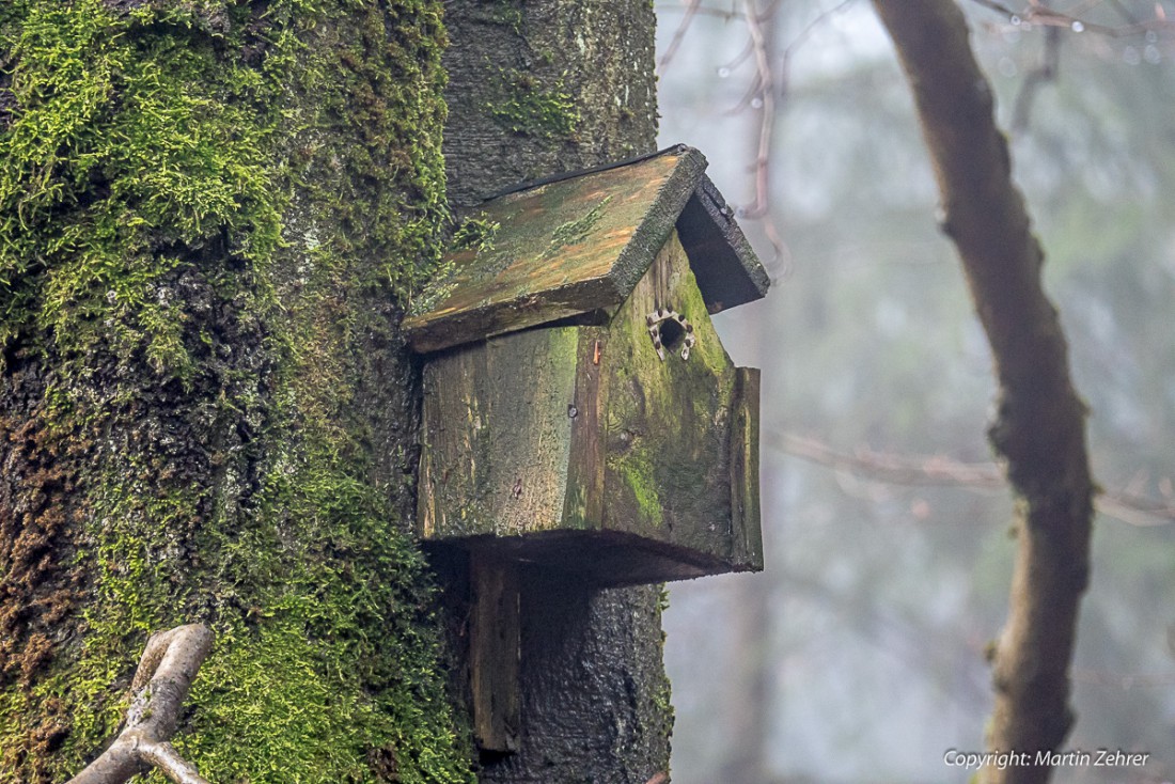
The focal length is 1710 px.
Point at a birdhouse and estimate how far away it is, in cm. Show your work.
Position in the image: (595, 378)
Opposite edges: (591, 580), (601, 167)
Apparent span = √((601 - 591)² + (580 - 167)²) = 413 px
True span ≈ 26.6 cm
Distance from the camera = focal length · true span / apparent span = 1710 · 26.6 / 413 = 110.1 cm
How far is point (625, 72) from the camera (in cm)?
132.0
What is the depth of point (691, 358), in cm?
116.4
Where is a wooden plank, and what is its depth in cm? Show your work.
Position in the image: (668, 421)
Opposite edges: (666, 245), (677, 546)
Apparent span = √((677 - 666)² + (546 - 245)²) = 301 px
True span ≈ 19.8 cm
Distance from the camera = focal length · true span / apparent span = 1710 · 19.8 / 301 = 112.5 cm
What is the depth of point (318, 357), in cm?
108.4
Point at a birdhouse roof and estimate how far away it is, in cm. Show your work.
Position in the image: (583, 250)
Opposite edges: (413, 300), (731, 212)
Apparent span = √((731 - 413)² + (300 - 212)²) = 330 px
True span ≈ 21.7 cm
Distance from the camera = focal length · true span / apparent span = 1710 · 21.7 / 330 = 112.4 cm
